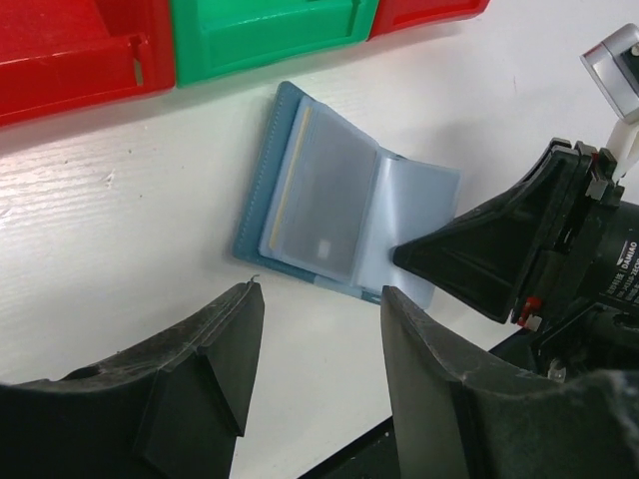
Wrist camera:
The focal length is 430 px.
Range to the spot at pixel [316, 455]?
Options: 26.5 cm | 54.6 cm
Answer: 26.5 cm
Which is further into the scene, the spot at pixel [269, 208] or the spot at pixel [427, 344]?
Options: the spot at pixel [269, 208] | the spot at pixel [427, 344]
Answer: the spot at pixel [269, 208]
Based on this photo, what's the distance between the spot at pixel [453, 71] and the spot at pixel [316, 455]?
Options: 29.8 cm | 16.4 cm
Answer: 29.8 cm
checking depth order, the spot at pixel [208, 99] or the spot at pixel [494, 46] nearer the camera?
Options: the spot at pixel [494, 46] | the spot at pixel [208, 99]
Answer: the spot at pixel [208, 99]
